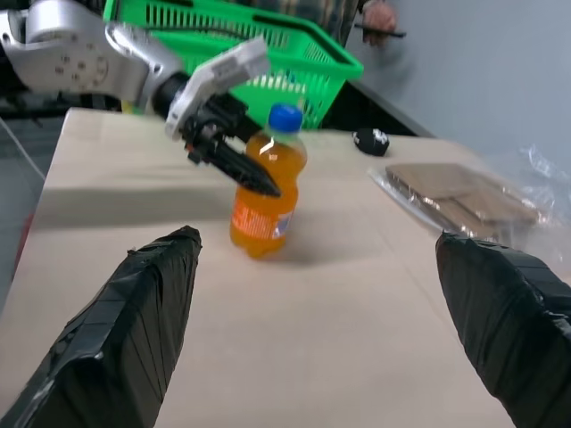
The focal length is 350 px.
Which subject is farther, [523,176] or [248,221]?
[523,176]

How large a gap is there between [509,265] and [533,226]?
0.50 meters

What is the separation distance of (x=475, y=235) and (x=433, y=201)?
0.07 metres

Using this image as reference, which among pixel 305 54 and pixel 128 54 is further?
pixel 305 54

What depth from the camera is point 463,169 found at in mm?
566

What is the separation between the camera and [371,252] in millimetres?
415

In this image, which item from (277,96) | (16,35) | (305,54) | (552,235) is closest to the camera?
(16,35)

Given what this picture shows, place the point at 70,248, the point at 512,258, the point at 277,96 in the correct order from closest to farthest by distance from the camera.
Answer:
the point at 512,258
the point at 70,248
the point at 277,96

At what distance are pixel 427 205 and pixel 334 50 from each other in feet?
1.19

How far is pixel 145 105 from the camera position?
0.33 metres

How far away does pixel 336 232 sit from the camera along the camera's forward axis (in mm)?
430

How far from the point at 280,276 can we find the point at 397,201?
0.824ft

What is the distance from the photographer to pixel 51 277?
29.3cm

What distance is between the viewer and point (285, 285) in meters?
0.34

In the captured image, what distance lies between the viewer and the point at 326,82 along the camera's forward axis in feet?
1.97

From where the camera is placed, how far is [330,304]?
338mm

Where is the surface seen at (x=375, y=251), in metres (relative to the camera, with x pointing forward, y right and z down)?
(0.419, 0.113, 0.044)

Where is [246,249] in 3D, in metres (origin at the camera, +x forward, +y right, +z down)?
(0.364, -0.035, 0.037)

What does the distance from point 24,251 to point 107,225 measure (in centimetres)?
7.2

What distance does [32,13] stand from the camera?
26.5cm

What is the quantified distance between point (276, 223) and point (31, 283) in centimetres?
21.4

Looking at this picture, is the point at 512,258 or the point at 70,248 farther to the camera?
the point at 70,248

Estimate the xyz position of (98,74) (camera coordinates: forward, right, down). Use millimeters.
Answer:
(296, -155, -119)
